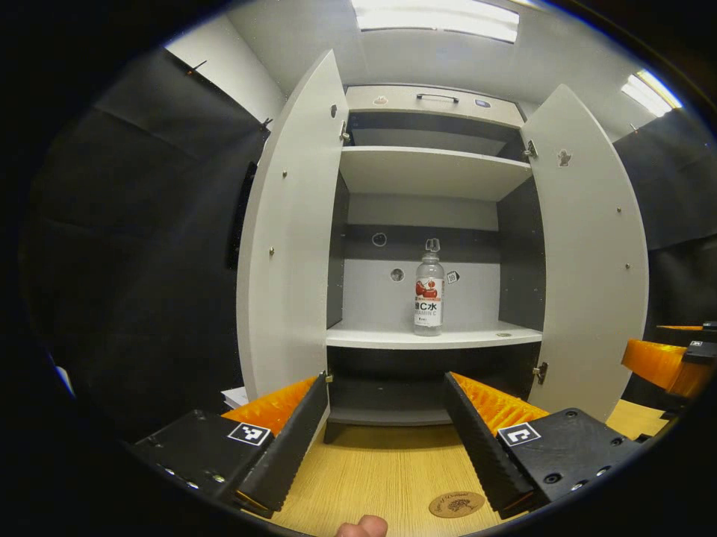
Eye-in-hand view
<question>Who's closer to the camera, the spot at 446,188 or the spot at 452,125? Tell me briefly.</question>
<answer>That would be the spot at 452,125.</answer>
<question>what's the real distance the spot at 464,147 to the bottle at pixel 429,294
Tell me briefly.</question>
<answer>20.1 in or so.</answer>
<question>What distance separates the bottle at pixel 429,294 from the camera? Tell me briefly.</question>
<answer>Approximately 17.8 in.</answer>
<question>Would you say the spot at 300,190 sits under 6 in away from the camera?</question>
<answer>no</answer>
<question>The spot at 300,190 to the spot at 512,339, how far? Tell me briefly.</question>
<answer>Roughly 18.2 in in a straight line.</answer>
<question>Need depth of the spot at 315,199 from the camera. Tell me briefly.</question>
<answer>It's roughly 13.6 in from the lens.</answer>
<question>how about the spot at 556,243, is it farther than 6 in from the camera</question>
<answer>yes</answer>
